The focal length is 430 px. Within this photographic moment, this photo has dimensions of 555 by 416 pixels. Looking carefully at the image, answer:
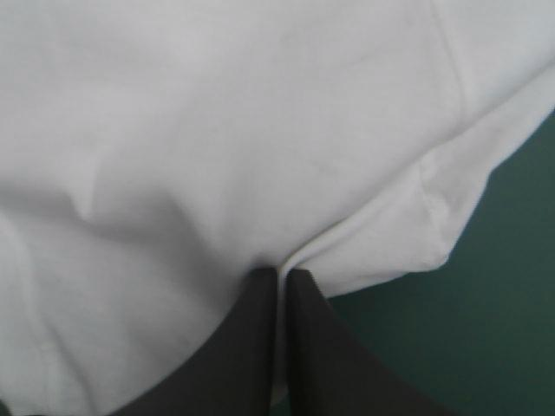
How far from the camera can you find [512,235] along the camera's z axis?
5.97 inches

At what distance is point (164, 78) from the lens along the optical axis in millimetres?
129

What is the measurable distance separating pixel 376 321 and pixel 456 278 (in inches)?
1.28

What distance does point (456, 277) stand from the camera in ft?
0.506

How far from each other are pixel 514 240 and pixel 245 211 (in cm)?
9.6

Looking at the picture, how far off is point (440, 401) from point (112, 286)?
12.5 centimetres

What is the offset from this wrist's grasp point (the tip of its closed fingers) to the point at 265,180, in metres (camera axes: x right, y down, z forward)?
(-0.005, -0.034, 0.005)

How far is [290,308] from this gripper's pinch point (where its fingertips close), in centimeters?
1.6

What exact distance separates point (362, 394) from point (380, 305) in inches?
3.81

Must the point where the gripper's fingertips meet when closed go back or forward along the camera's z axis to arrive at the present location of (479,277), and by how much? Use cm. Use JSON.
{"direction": "forward", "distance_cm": 3.2}

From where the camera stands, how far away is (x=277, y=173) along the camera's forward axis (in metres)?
0.127

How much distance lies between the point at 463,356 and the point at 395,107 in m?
0.097

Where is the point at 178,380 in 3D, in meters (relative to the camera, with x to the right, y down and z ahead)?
(-0.016, 0.030, 0.068)

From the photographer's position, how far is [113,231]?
13.6 cm

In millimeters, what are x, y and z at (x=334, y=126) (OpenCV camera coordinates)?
(17, -18, 124)

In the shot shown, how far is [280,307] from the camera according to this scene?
0.114 meters

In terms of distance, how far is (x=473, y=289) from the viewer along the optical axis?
0.155m

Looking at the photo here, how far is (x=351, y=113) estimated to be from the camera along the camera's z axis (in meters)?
0.124

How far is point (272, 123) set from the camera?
0.127 metres

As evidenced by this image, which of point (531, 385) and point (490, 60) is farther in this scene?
point (531, 385)

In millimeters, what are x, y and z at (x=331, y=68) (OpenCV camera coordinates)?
(16, -35, 126)

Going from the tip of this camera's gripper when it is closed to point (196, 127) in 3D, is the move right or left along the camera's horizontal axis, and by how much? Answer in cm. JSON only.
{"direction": "left", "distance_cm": 2.6}

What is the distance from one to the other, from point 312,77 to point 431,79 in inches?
1.32
